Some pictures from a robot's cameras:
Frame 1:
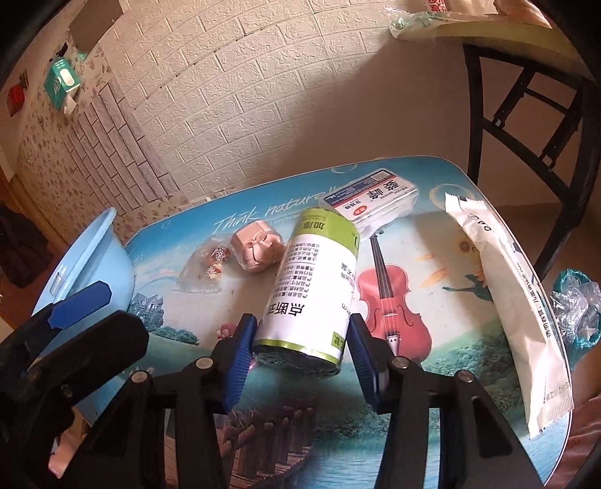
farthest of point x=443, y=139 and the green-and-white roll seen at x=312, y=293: point x=443, y=139
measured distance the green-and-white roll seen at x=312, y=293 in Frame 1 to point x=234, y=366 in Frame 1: 47 mm
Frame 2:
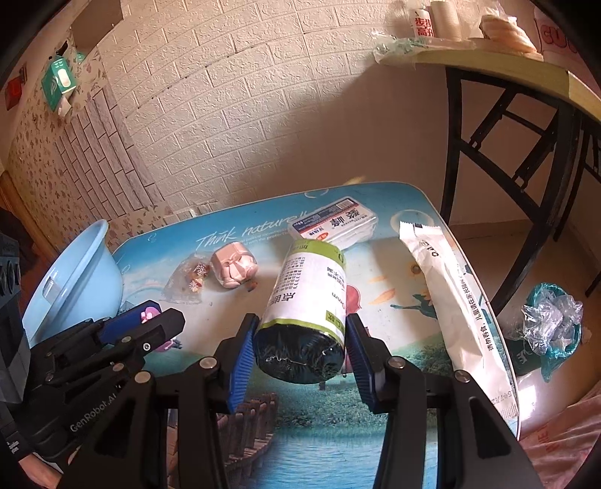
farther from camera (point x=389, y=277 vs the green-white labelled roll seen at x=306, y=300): point x=389, y=277
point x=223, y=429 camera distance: 120 mm
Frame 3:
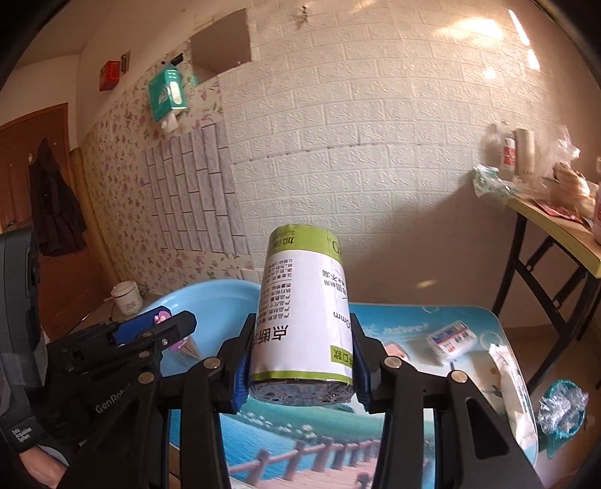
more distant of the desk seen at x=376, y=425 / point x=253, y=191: point x=253, y=191
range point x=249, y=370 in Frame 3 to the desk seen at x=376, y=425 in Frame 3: 226 mm
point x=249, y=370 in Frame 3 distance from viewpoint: 82 mm
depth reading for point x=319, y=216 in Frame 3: 831 mm
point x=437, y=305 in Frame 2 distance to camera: 145 mm
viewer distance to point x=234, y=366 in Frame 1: 78 mm
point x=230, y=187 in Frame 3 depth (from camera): 891 mm
